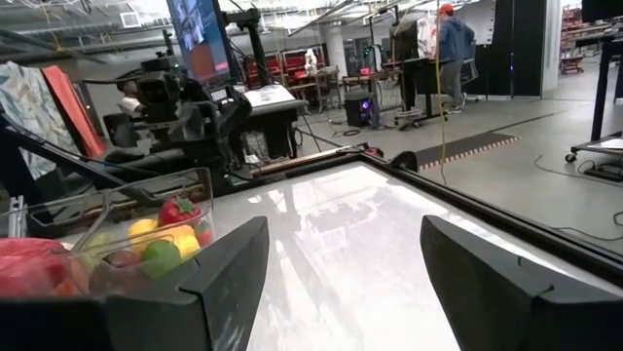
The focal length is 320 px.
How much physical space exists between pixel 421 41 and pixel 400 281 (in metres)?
4.269

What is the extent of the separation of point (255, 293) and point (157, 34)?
510.5 cm

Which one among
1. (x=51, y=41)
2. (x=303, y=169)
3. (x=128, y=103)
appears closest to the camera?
(x=128, y=103)

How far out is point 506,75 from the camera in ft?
15.035

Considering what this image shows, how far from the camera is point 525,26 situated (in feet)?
14.001

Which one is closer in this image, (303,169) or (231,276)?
(231,276)

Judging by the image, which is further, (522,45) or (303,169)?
(522,45)

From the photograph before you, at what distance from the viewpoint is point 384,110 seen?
4.639m

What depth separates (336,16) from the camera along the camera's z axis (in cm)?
469.4

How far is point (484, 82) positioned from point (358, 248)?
5.255 m

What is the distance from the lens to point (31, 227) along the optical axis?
2.022ft

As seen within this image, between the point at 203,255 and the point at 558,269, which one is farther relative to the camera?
the point at 558,269

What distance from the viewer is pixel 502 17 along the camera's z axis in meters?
4.374

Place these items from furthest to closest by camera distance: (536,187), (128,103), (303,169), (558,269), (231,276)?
1. (536,187)
2. (303,169)
3. (128,103)
4. (558,269)
5. (231,276)

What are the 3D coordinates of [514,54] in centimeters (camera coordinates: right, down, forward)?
(285.7, -174.0, 443.3)

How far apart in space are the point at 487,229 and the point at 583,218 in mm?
1890

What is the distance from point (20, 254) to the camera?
359 millimetres

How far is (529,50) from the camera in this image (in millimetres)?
4323

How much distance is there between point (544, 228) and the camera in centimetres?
37.8

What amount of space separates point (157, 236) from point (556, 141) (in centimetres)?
363.9

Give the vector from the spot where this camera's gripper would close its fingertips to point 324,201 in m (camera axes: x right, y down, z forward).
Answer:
(0.012, 0.029, 0.509)

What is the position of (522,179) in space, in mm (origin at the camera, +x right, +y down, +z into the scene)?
(1573, 23, 2354)

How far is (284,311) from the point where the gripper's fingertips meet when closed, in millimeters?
270

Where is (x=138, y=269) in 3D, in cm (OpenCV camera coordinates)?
(-21.6, 11.4, 38.7)

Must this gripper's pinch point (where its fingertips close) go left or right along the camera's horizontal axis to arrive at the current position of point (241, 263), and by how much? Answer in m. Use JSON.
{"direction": "left", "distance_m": 0.028}

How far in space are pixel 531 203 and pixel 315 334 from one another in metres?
2.225

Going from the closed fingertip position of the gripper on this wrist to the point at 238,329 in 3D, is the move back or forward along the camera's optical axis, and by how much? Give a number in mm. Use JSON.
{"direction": "back", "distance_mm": 30}
